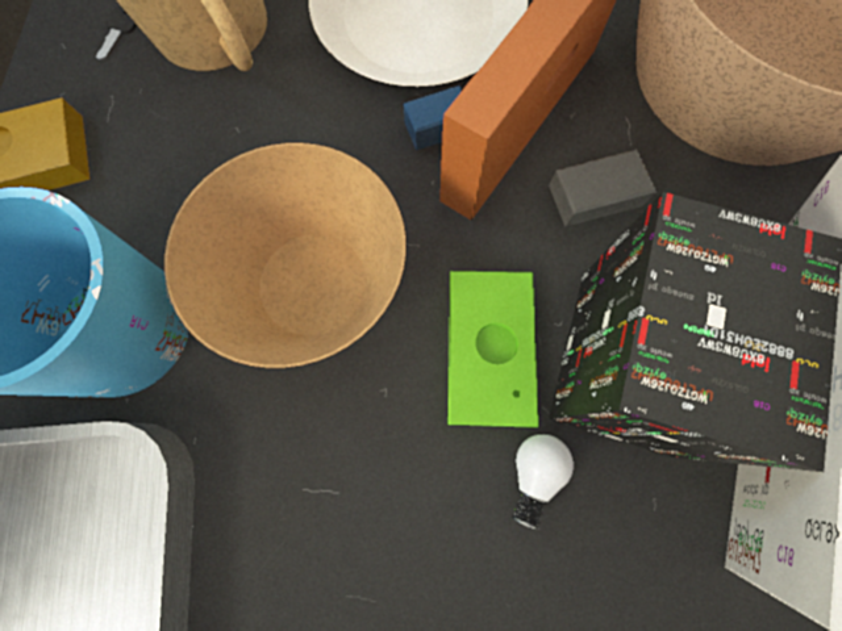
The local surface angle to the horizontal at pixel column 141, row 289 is 87°.
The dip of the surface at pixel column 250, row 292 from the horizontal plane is 61°.
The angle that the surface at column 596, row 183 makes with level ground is 0°.
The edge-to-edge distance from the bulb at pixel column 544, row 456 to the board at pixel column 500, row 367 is 0.2in.
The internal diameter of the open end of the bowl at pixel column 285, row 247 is 4.4in.
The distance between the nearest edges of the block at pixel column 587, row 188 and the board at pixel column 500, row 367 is 1.6in.
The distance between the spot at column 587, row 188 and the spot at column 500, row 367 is 4.5in.
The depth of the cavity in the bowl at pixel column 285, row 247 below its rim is 2.0in.
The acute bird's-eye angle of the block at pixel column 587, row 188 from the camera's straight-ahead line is 78°.
